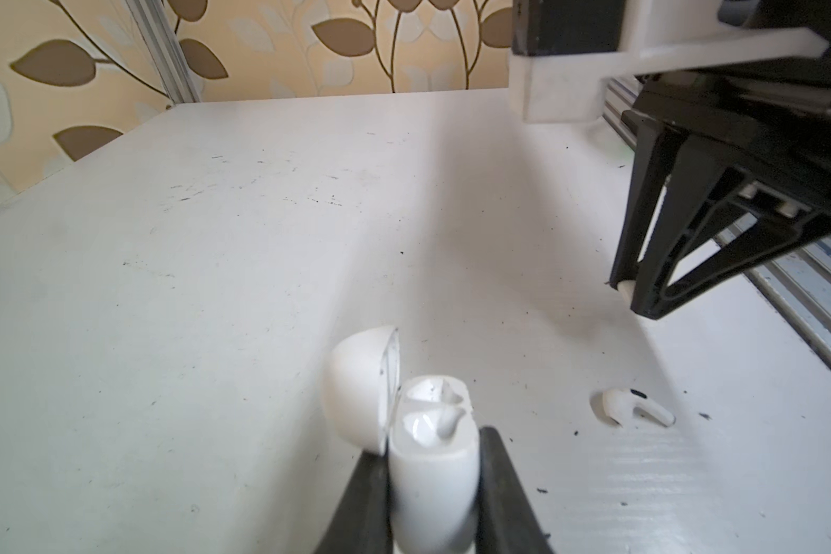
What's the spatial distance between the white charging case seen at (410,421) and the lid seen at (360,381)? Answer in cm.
1.4 cm.
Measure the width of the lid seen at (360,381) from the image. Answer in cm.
1.8 cm.
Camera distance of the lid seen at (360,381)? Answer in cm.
8.1 cm.
